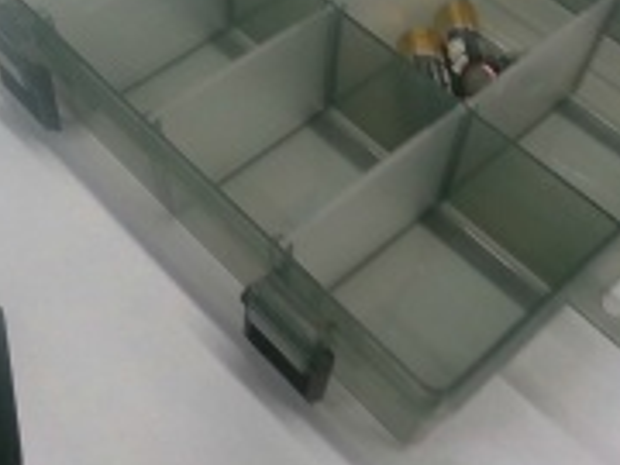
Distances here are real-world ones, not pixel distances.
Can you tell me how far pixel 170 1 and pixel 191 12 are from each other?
1.0cm

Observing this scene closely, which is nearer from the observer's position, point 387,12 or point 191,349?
point 191,349

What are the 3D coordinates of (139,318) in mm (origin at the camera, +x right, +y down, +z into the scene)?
(-47, 24, 203)

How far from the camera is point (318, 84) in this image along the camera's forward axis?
227 millimetres

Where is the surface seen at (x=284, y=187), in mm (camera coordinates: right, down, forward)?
(-8, -13, 225)

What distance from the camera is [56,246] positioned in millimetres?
214

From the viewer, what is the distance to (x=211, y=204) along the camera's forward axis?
17.8 centimetres

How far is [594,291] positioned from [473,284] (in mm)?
43

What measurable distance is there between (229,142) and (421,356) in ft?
0.26

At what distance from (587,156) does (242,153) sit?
0.11m

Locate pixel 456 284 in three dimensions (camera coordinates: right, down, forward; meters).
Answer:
(0.041, 0.015, 0.209)

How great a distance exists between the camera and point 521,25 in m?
0.26

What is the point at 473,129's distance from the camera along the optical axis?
0.19m

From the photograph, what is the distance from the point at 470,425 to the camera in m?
0.19

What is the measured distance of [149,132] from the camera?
185mm

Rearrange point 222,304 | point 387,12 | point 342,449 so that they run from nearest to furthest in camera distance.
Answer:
point 342,449 < point 222,304 < point 387,12

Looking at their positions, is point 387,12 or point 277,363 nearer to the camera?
point 277,363

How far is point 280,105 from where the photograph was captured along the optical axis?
0.22 metres

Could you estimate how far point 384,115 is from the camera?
0.22 metres

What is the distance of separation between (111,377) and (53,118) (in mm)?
83

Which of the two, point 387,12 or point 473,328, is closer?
point 473,328

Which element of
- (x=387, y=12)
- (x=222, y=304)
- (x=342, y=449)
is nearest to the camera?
(x=342, y=449)

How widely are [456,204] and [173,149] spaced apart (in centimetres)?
8.5
